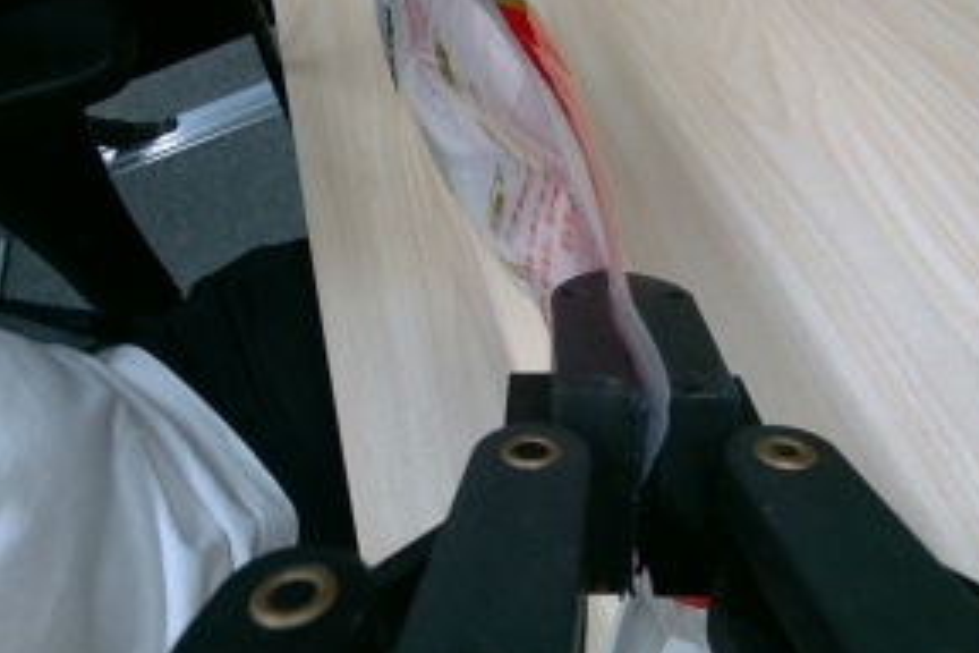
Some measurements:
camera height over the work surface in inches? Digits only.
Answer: 11.2
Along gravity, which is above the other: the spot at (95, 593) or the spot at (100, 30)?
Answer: spot at (100, 30)
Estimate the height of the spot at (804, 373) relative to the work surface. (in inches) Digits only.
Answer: 0.0
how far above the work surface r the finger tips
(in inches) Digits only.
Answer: 7.2
